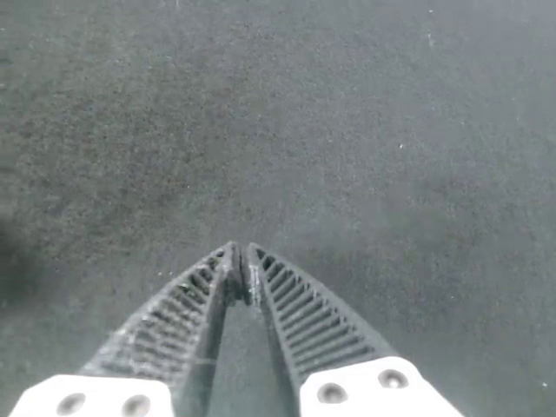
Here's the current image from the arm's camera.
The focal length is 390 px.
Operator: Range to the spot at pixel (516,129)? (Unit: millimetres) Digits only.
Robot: 239
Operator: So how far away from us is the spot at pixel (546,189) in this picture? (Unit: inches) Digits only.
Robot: 8.9
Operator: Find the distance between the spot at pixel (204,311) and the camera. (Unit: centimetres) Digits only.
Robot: 10.0
